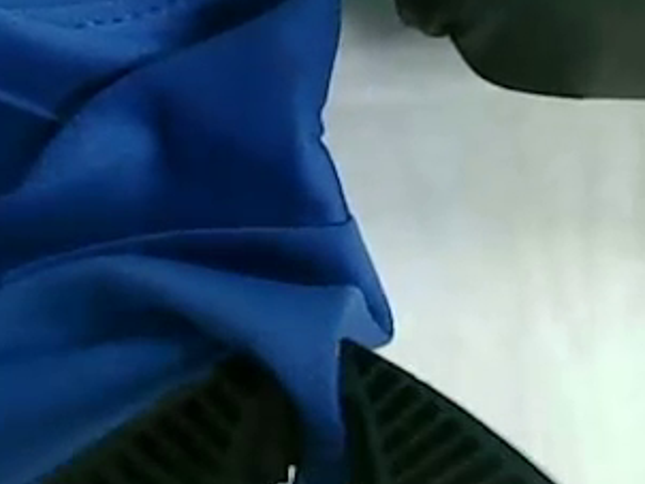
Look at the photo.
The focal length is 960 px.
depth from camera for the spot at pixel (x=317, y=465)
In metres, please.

~0.129 m

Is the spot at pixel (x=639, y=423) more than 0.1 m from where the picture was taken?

Yes

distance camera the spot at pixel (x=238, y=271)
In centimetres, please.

~15.1 cm

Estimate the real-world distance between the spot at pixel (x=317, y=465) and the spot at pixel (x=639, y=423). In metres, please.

~0.072 m

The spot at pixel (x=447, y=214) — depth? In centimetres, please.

~17.4 cm

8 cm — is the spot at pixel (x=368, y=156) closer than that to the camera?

No

